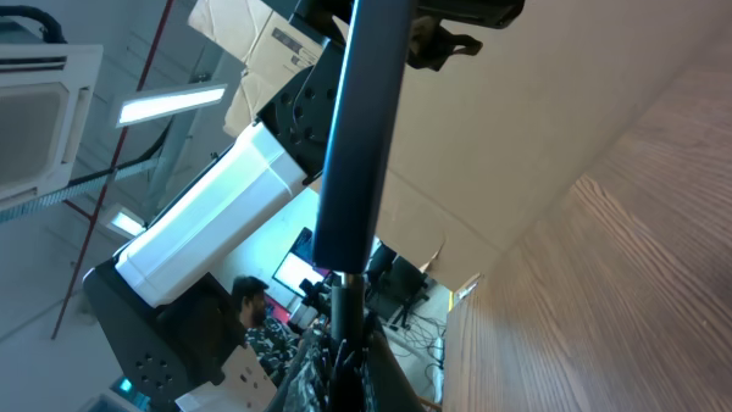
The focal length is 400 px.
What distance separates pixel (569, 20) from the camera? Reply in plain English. The estimated depth of pixel (569, 20) from the camera is 72.8cm.
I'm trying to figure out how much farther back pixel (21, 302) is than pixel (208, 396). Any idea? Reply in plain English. Taking pixel (208, 396) as the reference, pixel (21, 302) is farther away by 390.5cm.
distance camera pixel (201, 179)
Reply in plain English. The depth of pixel (201, 179) is 29.3cm.
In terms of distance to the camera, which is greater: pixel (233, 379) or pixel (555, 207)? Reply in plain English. In terms of distance to the camera, between pixel (233, 379) and pixel (555, 207) the larger belongs to pixel (555, 207).
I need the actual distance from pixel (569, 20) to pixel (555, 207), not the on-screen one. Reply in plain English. Measured point to point, pixel (569, 20) and pixel (555, 207) are 35.5cm apart.
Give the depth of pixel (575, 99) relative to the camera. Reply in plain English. The depth of pixel (575, 99) is 76.8cm.
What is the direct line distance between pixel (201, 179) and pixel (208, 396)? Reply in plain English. Taking depth into account, pixel (201, 179) and pixel (208, 396) are 18.8cm apart.
